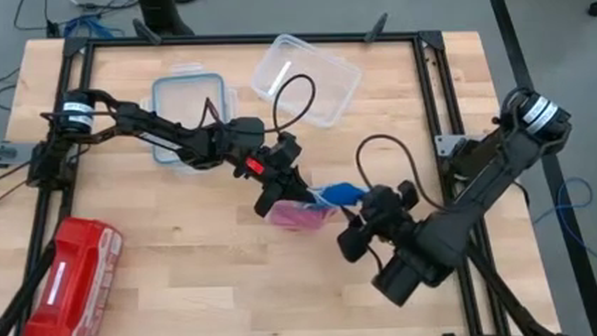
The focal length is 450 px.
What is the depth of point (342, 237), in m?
0.791
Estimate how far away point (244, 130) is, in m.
0.808
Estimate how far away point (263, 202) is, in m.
0.808
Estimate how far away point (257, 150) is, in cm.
87.9
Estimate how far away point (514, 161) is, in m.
0.633
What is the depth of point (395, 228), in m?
0.766
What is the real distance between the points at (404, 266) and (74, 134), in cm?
56.4
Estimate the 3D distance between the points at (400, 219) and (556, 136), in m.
0.272
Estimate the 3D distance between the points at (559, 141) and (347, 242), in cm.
36.0
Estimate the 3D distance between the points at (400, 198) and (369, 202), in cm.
10.7
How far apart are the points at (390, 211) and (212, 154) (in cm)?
33.7
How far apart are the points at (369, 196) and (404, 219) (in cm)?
7.1
